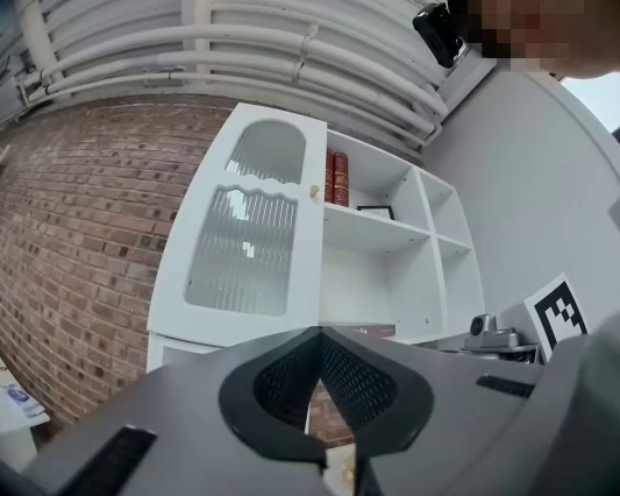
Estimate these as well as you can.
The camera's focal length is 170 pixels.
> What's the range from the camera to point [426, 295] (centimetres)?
49.0 cm
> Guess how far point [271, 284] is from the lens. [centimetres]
31.3 cm
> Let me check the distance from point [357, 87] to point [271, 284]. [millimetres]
1158 mm
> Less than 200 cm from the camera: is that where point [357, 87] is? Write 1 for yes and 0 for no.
1
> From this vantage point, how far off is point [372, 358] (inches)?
2.9 in
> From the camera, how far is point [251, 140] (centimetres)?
41.2 cm
